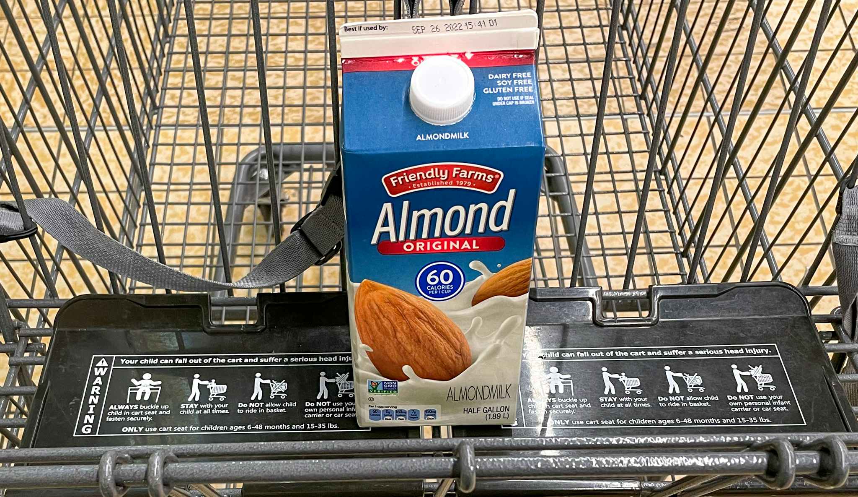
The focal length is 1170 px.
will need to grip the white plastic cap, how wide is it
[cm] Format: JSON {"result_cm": 4}
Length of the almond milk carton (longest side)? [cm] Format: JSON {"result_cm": 22}
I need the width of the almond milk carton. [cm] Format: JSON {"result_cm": 10}
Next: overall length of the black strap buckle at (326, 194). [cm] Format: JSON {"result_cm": 7}
